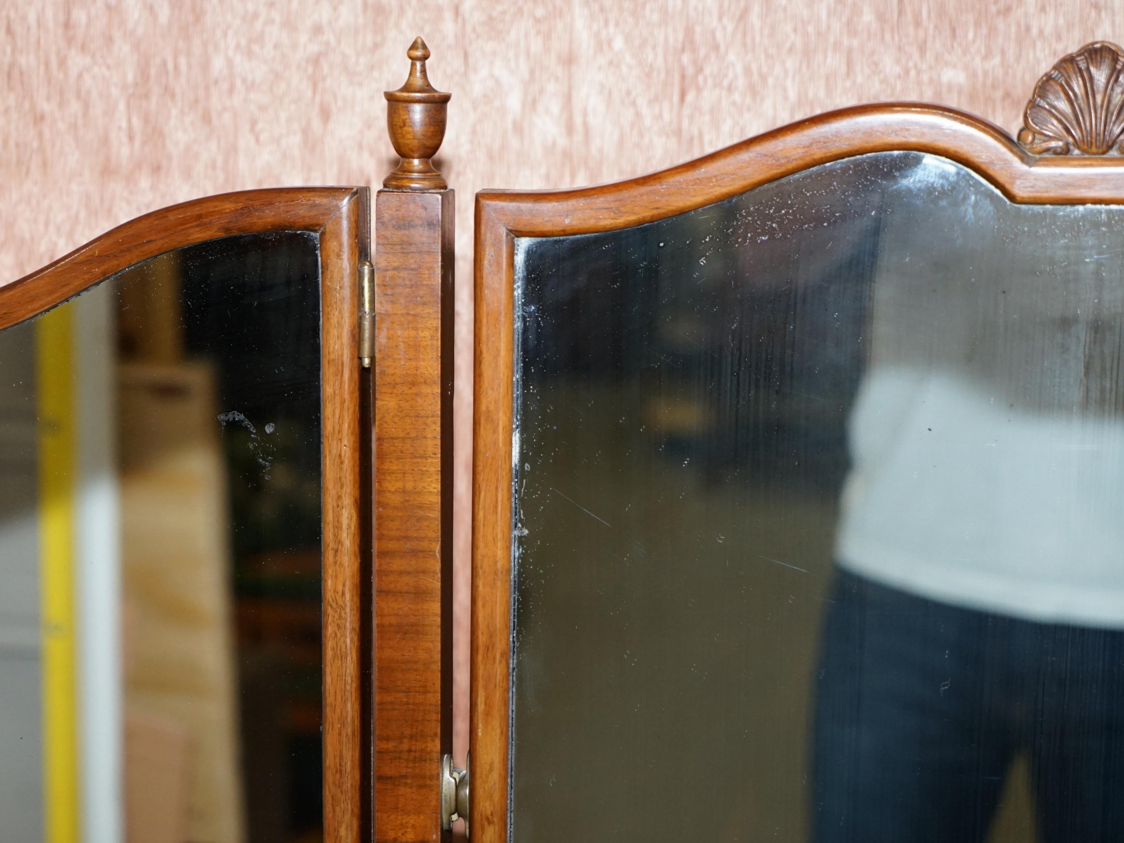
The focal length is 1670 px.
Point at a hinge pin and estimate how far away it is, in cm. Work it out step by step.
Position in the image: (366, 312)
Endpoints: (365, 260), (366, 367)
Apparent span = sqrt((366 - 365)^2 + (367 - 260)^2) = 107 px
Real span: about 4.3 cm
Depth = focal length * real span / apparent span = 1670 * 4.3 / 107 = 67.1 cm
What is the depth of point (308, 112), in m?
0.799
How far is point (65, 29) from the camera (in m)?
0.806
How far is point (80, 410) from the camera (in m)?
0.700
